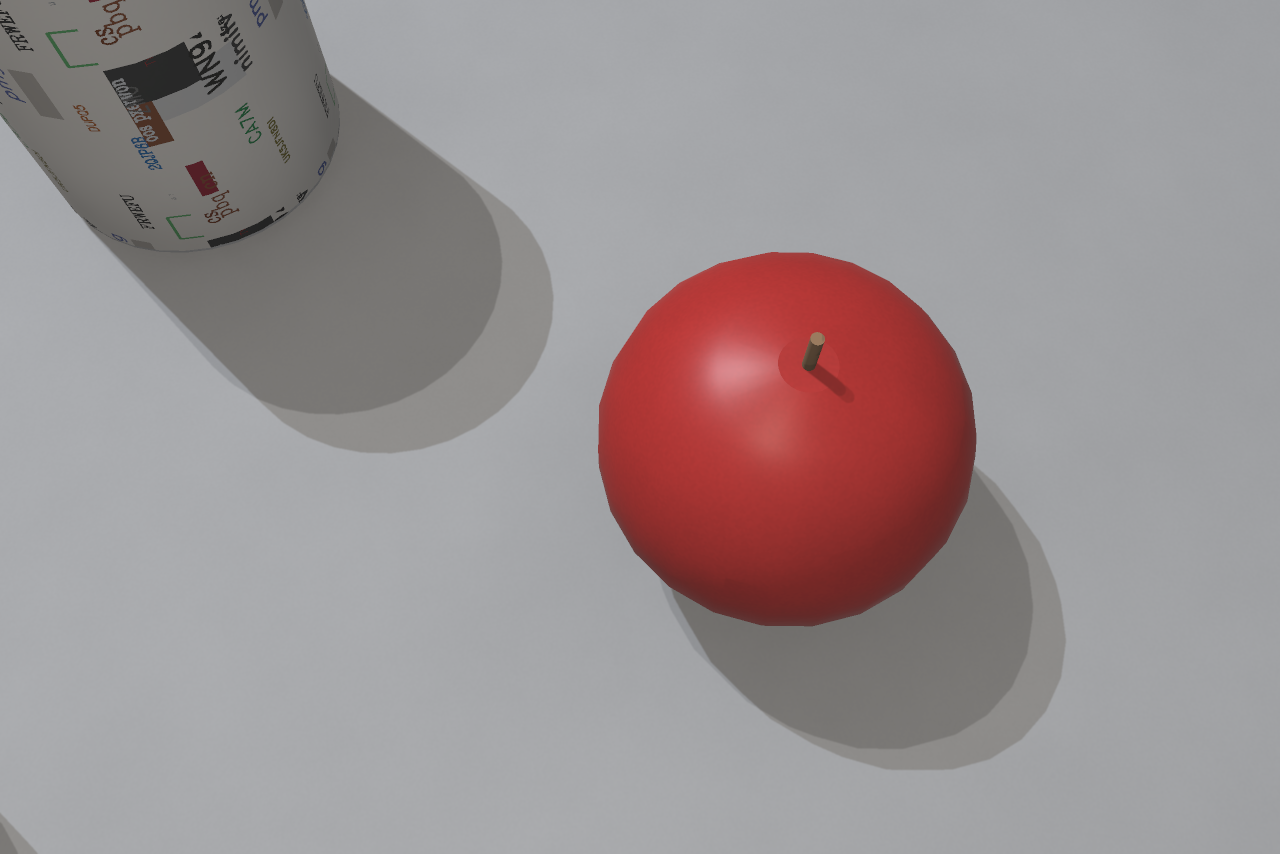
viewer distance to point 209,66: 24.2 centimeters
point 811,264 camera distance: 22.4 centimeters
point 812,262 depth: 22.5 centimeters
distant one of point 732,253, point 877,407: Point 732,253
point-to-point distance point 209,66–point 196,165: 2.8 centimeters
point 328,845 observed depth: 24.2 centimeters
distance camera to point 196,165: 26.3 centimeters
